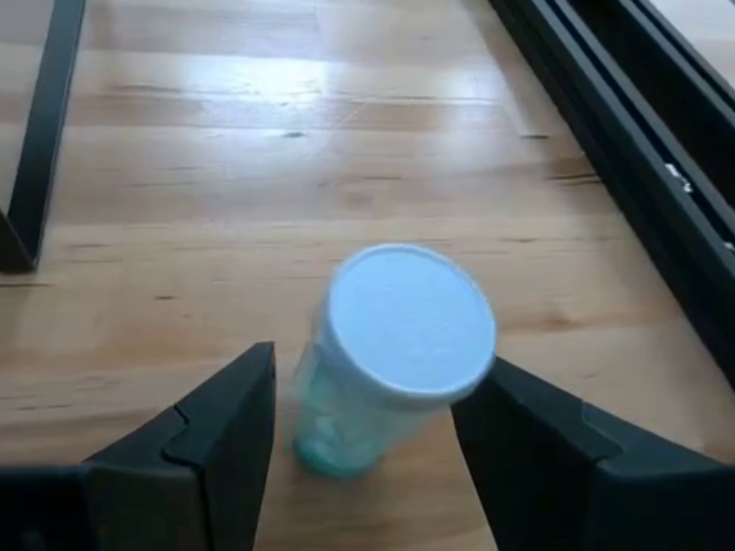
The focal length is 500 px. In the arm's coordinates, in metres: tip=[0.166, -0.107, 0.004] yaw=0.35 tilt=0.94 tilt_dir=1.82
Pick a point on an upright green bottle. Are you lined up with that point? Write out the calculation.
Upright green bottle: at (382, 368)
Spot straight below the gripper: (371, 361)
Gap right in the picture: about -0.007 m (measured in the arm's xy plane; from this camera angle, the point appears right of the landing spot)
Gap up in the picture: about -0.018 m
Picture right, in the arm's axes = (cos(yaw), sin(yaw)) = (cos(0.35), sin(0.35)) = (0.939, 0.343)
Picture up, in the arm's axes = (-sin(yaw), cos(yaw)) = (-0.343, 0.939)
Move = gap right * picture right + gap up * picture up = -0.007 * (0.939, 0.343) + (-0.018) * (-0.343, 0.939) = (0.000, -0.019) m
Target = tip + move = (0.166, -0.107) + (0.000, -0.019) = (0.166, -0.126) m
Length of the move = sqrt(0.000^2 + (-0.019)^2) = 0.019 m
Lined up (within 0.02 m)? 0.019 < 0.02, so yes
